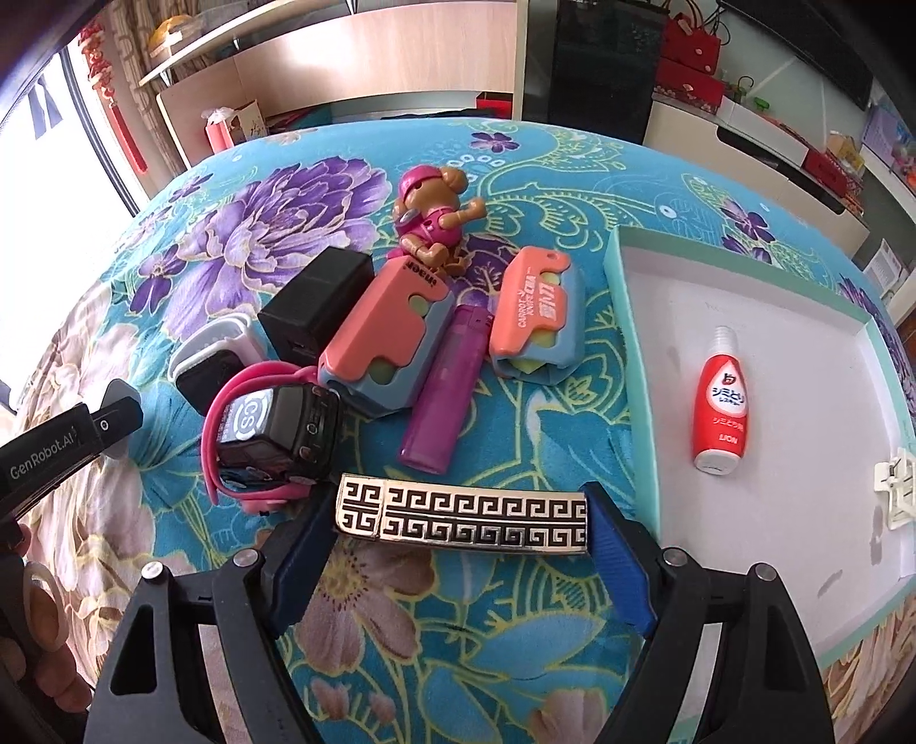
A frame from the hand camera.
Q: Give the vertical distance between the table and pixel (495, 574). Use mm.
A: ~0mm
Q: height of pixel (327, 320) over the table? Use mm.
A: ~30mm
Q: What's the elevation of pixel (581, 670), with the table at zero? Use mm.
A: ~0mm
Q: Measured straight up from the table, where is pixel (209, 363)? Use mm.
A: ~27mm
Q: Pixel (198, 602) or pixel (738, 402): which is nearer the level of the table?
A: pixel (738, 402)
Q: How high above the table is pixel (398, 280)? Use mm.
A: ~23mm
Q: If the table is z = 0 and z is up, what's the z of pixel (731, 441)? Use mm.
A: ~21mm
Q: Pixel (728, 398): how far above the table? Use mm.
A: ~20mm
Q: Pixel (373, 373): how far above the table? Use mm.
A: ~18mm
